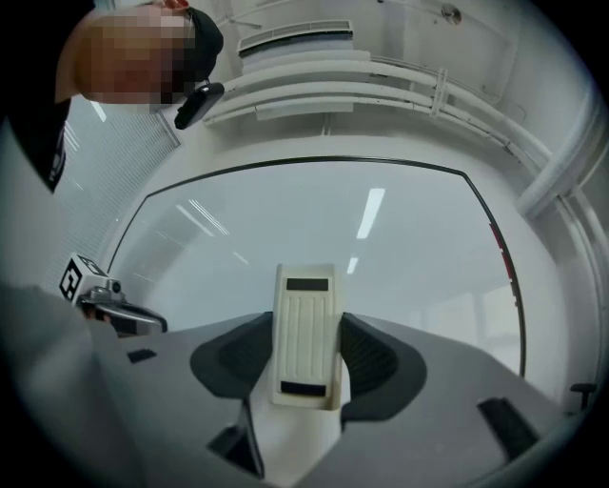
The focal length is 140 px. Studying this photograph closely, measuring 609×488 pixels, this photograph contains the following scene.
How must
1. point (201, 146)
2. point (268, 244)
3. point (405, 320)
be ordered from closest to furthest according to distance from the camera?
point (405, 320)
point (268, 244)
point (201, 146)

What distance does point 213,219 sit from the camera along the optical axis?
0.269 m

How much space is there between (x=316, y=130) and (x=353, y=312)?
1462mm

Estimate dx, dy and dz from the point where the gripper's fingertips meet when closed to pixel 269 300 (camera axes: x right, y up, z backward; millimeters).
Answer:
(-41, -25, -75)

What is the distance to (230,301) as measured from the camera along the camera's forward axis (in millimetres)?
188

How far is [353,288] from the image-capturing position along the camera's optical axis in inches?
6.82

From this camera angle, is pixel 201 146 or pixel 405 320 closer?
pixel 405 320

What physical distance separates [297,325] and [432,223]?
0.845ft

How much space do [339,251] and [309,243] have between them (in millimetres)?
44

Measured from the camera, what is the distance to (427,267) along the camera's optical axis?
6.53 inches

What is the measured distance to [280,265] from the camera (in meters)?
0.116

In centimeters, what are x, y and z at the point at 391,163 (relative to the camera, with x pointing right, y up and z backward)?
(19.4, 17.8, -27.1)

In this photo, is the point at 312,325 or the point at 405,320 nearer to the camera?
the point at 312,325

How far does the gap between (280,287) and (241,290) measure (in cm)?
11.7

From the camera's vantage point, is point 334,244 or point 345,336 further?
point 334,244

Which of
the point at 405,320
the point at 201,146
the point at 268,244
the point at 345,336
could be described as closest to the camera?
the point at 345,336

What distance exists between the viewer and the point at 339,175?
27.0 centimetres

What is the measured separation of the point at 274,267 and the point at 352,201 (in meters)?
0.168

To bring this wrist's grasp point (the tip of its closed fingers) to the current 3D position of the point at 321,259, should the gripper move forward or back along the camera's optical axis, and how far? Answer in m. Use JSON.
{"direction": "forward", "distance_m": 0.091}

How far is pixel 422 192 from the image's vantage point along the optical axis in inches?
8.92

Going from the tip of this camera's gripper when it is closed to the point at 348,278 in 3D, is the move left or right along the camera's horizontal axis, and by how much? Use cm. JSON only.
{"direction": "right", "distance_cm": 6.3}

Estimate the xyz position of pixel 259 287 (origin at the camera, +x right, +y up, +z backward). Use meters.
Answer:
(-0.065, -0.063, -0.192)

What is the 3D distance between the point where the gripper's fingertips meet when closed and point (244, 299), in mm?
117

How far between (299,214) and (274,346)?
0.192m

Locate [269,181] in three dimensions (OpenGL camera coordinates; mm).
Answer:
(-77, 132, -292)

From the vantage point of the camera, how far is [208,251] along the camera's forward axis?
0.235 metres

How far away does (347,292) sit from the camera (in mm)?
172
